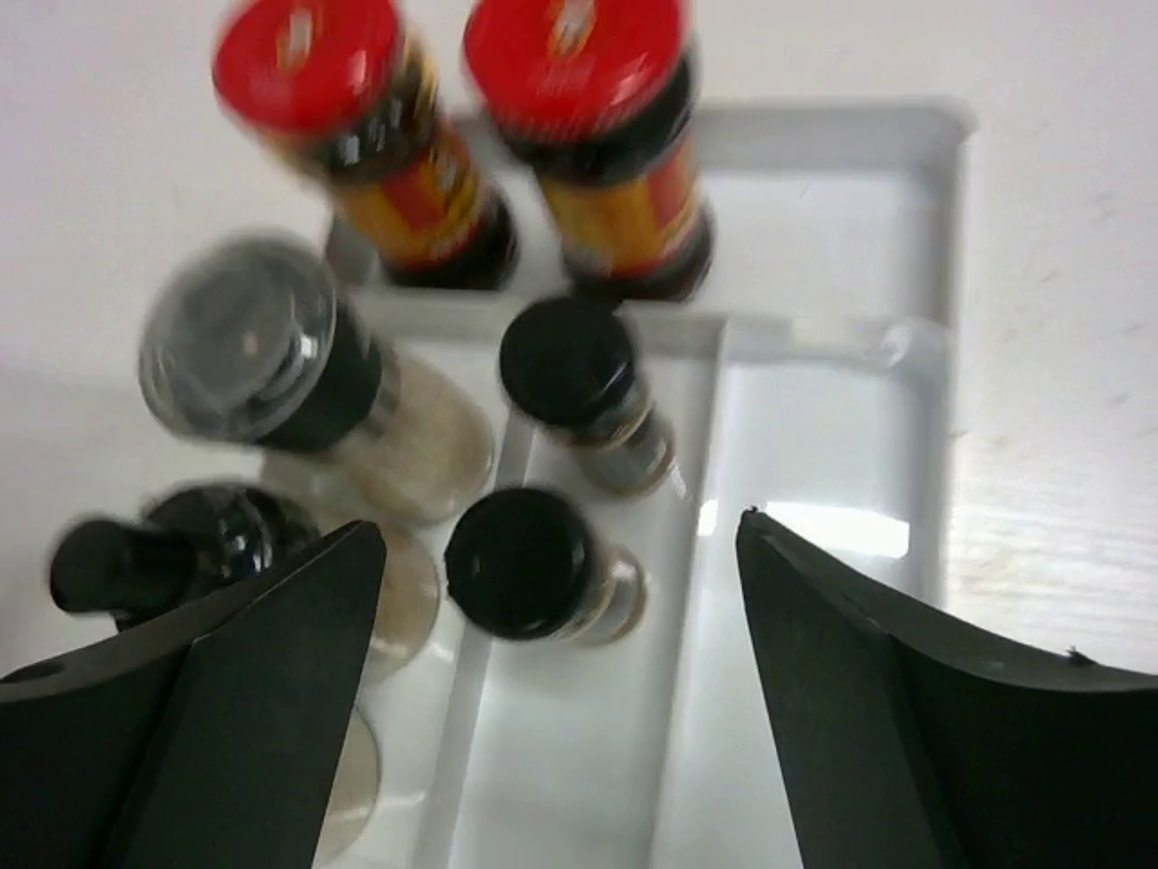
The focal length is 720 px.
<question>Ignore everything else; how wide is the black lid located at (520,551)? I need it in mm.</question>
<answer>About 39 mm, judging by the image.</answer>
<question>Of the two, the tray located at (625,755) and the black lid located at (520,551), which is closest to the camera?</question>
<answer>The closer one is the black lid.</answer>
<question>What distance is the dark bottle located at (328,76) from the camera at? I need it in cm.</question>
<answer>The camera is 21.5 cm from the dark bottle located at (328,76).</answer>
